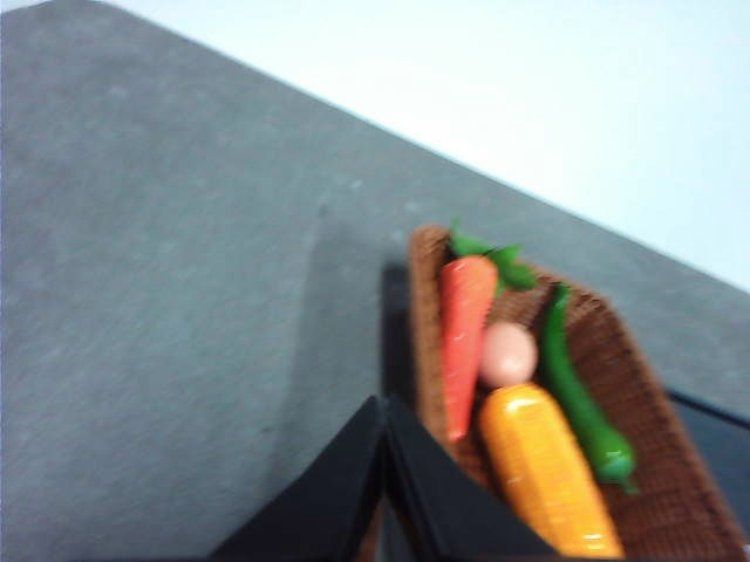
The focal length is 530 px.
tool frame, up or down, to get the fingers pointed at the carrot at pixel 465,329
For pointing at the carrot at pixel 465,329, the required vertical shift in the end effector's frame is down.
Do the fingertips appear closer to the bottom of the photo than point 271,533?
No.
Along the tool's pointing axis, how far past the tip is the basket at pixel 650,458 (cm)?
Looks like 18.3 cm.
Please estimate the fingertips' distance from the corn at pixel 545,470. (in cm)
I estimate 19.9 cm.
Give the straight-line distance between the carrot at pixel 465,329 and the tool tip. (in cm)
About 24.3 cm straight-line.
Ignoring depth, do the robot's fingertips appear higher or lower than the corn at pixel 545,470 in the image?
In the image, the robot's fingertips appear higher than the corn at pixel 545,470.
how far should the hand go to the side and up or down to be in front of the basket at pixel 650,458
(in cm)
Move the gripper 17.4 cm to the right and 16.1 cm down.
